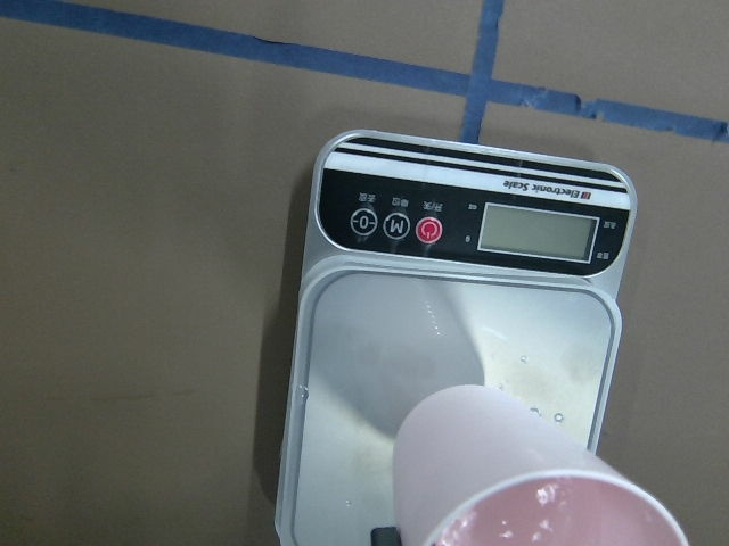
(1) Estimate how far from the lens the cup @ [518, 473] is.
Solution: 14.6 centimeters
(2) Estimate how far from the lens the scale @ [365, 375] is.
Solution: 22.9 centimeters
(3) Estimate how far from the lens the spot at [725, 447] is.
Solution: 29.7 centimeters
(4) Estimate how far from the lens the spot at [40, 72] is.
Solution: 22.1 centimeters
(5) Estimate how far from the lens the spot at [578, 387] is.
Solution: 24.0 centimeters
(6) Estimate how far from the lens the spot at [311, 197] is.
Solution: 22.5 centimeters
